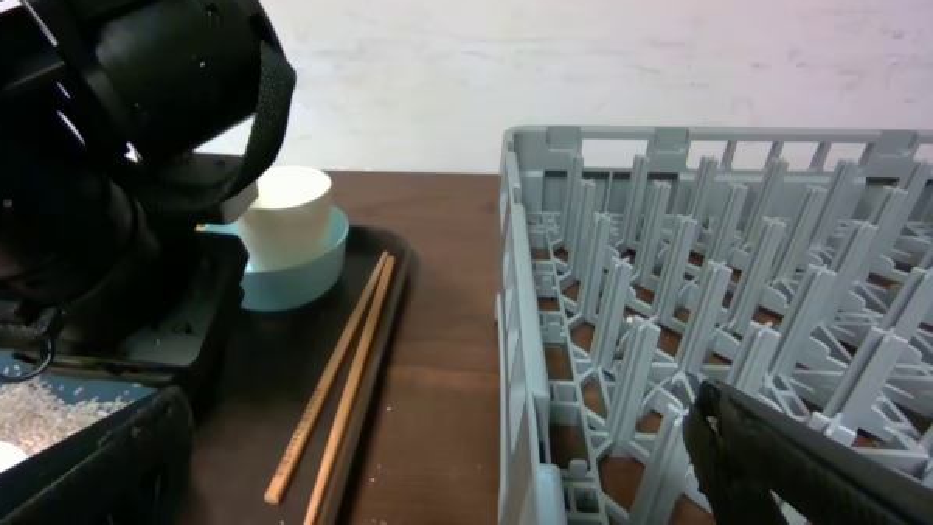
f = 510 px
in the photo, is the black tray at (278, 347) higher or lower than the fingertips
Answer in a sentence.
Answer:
The black tray at (278, 347) is higher in the photo.
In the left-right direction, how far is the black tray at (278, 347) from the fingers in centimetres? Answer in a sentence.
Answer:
The off-center distance of the black tray at (278, 347) from the gripper centerline is 10.8 cm to the left.
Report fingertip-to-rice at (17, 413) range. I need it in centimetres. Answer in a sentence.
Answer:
Measured at the fingertips, my distance to the rice at (17, 413) is 32.6 cm.
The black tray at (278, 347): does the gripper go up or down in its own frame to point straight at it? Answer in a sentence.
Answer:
In the end effector's frame, the vertical direction toward the black tray at (278, 347) is down.
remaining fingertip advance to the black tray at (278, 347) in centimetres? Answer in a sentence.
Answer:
The approach-axis offset between the TCP and the black tray at (278, 347) is 21.7 cm.
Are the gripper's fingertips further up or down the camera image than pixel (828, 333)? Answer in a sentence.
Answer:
In the camera image, the gripper's fingertips appear further down.
